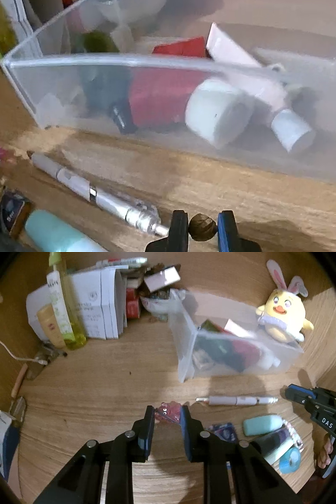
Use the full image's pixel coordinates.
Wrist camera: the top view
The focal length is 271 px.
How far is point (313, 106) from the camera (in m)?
0.113
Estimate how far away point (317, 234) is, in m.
0.135
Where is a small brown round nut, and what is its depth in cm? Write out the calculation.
Location: (202, 227)
Edges: (196, 241), (208, 216)
Size in pixels = √((208 - 196)² + (241 - 216)²) = 28 px
True size ≈ 1.3 cm
Depth = focal length × true size / size in pixels = 271 × 1.3 / 28 = 12.6 cm
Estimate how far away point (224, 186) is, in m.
0.163
